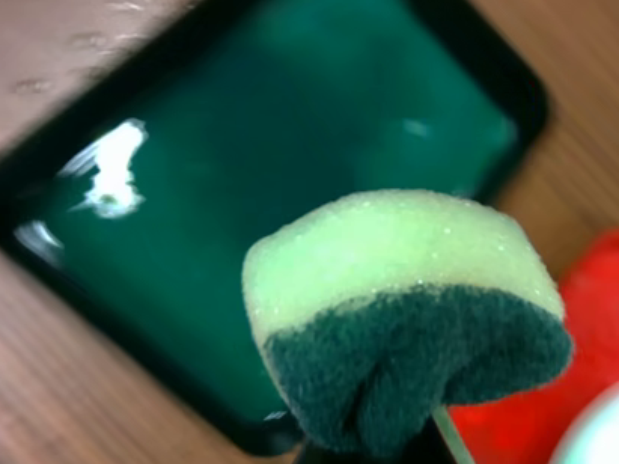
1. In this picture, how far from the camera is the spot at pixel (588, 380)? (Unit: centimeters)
It's 30.5 cm away.
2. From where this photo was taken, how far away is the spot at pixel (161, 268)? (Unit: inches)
Approximately 10.6 in.
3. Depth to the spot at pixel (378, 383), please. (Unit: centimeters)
Around 6.7 cm.
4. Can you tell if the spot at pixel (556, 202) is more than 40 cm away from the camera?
nope
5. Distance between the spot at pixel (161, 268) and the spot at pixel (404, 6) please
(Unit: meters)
Roughly 0.219 m in a straight line.
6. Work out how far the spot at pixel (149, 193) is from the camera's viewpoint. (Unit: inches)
It's roughly 10.8 in from the lens.
